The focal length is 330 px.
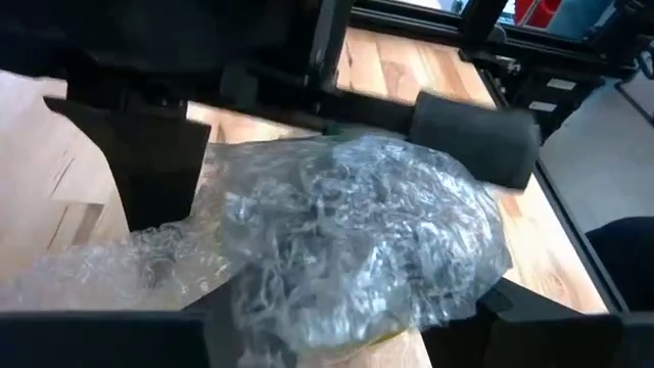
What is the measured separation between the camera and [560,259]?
8.88 inches

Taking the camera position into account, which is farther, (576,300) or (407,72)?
(407,72)

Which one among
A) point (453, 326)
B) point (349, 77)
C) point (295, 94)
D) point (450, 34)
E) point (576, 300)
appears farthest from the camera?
point (450, 34)

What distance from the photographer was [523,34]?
433mm

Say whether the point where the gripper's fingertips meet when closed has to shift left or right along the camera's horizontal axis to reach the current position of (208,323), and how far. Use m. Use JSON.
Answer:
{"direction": "left", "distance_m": 0.023}

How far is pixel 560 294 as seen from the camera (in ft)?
0.685

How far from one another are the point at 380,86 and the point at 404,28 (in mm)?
121

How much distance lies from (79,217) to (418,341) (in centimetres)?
19.9

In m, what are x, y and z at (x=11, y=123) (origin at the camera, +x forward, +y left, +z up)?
(0.209, 0.202, 0.041)

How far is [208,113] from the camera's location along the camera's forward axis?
0.806ft

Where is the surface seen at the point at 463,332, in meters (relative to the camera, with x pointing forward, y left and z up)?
(0.068, -0.028, -0.030)

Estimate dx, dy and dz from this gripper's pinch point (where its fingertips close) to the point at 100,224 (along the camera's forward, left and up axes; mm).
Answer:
(73, 138, -1)

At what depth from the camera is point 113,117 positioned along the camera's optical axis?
10.2 cm

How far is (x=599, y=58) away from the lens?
46.1 cm

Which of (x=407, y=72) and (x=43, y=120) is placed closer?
(x=43, y=120)

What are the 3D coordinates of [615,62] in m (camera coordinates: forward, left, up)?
(0.461, -0.403, 0.176)

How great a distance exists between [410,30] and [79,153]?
34.7 centimetres

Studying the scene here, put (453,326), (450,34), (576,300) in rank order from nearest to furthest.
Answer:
1. (453,326)
2. (576,300)
3. (450,34)

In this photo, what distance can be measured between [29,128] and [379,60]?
0.944 ft

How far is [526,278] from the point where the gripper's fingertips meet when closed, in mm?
160

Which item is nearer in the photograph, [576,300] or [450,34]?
[576,300]

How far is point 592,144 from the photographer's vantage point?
1355mm

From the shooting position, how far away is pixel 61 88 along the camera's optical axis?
0.234 m

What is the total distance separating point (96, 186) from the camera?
0.195 metres

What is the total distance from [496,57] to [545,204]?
10.20 inches

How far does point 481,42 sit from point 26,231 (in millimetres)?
477

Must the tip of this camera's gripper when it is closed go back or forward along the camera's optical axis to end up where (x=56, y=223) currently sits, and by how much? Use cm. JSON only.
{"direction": "forward", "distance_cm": 6.8}
